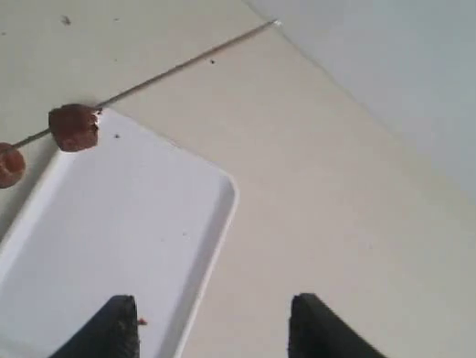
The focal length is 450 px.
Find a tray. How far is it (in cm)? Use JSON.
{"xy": [127, 215], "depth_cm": 47.4}
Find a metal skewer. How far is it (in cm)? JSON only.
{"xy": [263, 27], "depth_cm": 60.5}
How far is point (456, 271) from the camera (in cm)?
60.9
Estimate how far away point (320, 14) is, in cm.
56.1
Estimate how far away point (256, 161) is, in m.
0.551
